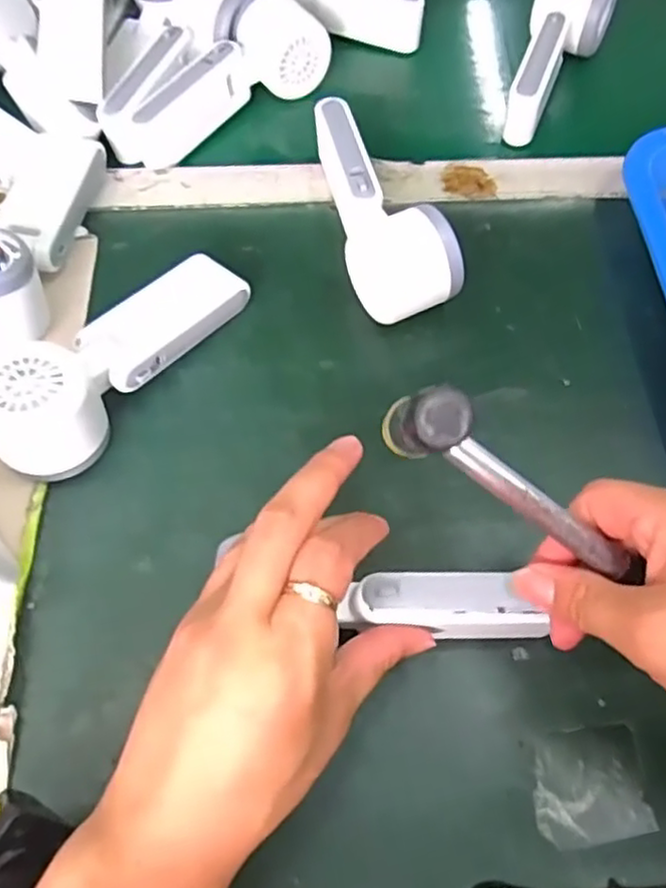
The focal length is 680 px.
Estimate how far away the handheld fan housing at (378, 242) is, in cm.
43.0
